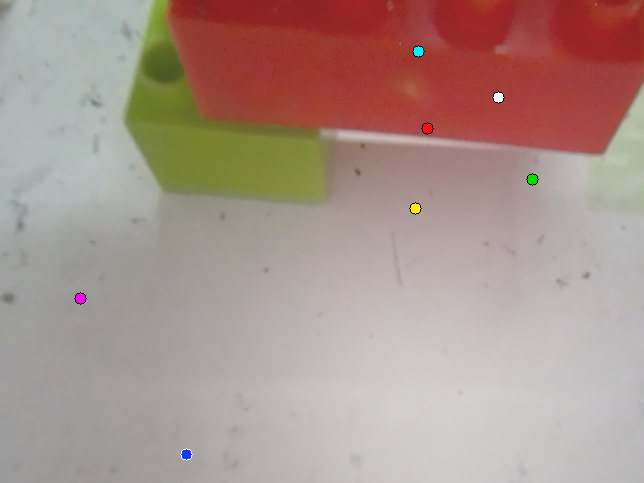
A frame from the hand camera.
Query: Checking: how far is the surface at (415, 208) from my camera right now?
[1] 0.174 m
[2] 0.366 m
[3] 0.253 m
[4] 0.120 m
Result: [4]
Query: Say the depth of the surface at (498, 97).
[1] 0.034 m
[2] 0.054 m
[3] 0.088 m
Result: [3]
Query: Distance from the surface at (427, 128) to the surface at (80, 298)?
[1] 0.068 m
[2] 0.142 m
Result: [1]
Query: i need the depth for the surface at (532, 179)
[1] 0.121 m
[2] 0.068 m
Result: [1]
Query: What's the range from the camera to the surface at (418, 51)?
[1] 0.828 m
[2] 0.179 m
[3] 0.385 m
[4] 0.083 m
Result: [4]
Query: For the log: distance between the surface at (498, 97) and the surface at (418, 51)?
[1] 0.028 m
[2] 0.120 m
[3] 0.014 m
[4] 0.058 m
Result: [3]
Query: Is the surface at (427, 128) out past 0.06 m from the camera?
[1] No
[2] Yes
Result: [2]
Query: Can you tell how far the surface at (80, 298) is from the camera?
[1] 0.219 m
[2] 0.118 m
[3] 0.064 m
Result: [2]
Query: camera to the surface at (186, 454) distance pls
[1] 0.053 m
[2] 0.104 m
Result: [2]
